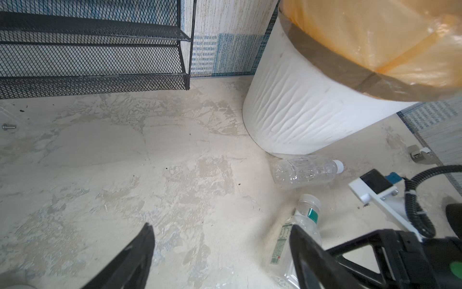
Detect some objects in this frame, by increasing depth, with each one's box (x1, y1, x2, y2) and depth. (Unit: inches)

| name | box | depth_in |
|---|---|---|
| clear plastic bottle | [268, 194, 321, 289] | 10.0 |
| white trash can | [243, 17, 416, 158] | 10.5 |
| clear plastic bottle | [272, 155, 344, 189] | 12.8 |

